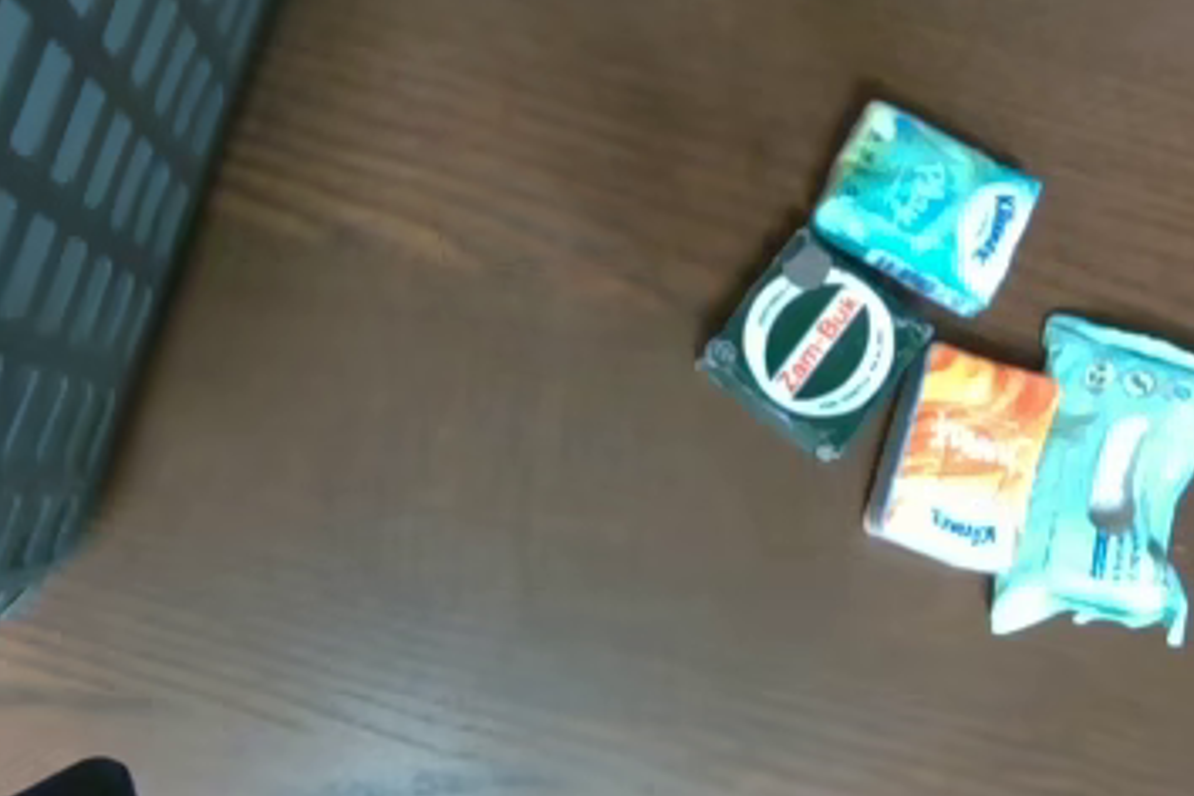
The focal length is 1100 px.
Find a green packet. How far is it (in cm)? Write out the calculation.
Pixel: (814, 349)
Edge pixels: (764, 415), (870, 280)
Size in pixels = sqrt((870 - 764)^2 + (415 - 280)^2) = 172 px
Real size: about 6.4 cm
Depth = focal length * real size / size in pixels = 1100 * 6.4 / 172 = 40.9 cm
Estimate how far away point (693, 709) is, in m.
0.414
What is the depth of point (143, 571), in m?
0.403
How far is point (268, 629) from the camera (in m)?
0.405
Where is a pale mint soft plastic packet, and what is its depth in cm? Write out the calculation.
Pixel: (1151, 403)
Edge pixels: (1109, 619), (1163, 344)
Size in pixels = sqrt((1163 - 1109)^2 + (619 - 344)^2) = 280 px
Real size: about 10.5 cm
Depth = focal length * real size / size in pixels = 1100 * 10.5 / 280 = 41.2 cm
